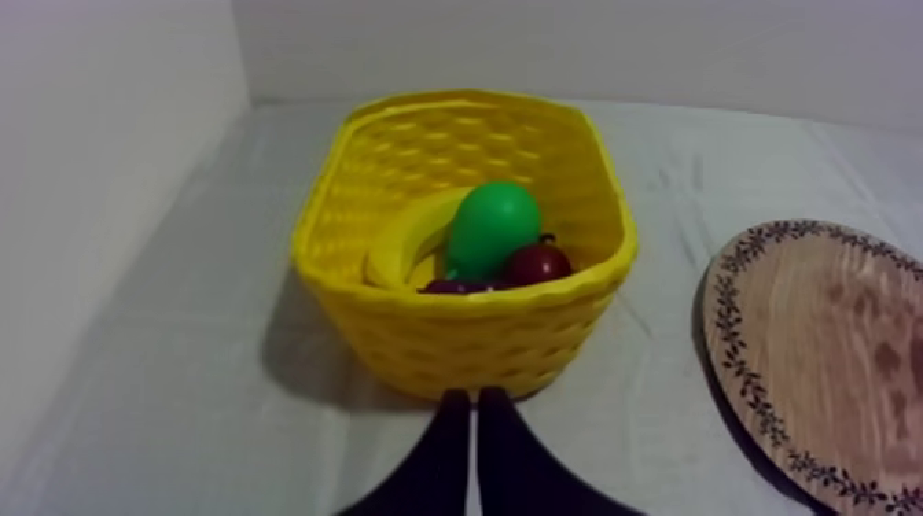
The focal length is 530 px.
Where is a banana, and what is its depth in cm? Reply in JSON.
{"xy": [412, 236], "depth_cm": 39.7}
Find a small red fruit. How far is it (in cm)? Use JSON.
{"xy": [540, 261], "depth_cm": 34.2}
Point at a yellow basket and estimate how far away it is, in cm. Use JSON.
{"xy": [455, 331], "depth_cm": 24.3}
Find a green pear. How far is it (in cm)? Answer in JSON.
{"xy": [492, 227], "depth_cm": 35.8}
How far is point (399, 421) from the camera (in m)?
0.305
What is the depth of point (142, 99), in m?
0.437
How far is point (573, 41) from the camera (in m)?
0.608
